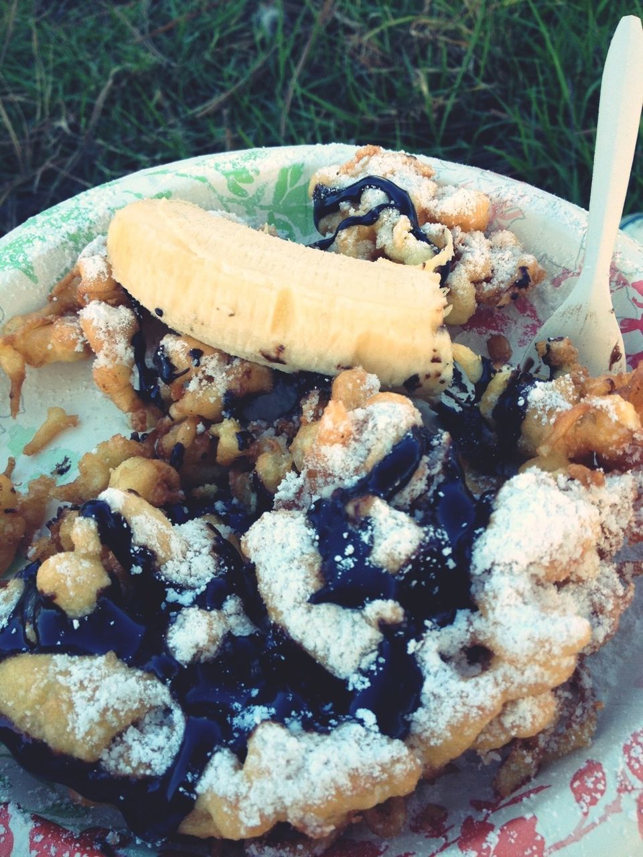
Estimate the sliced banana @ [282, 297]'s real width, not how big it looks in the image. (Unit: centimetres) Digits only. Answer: 3.1
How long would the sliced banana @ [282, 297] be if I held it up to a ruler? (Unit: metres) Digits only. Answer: 0.090
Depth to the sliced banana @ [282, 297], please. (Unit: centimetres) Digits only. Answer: 27.6
